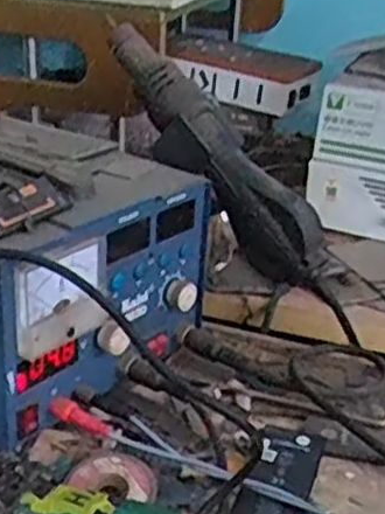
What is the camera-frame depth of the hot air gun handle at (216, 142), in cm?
60.8
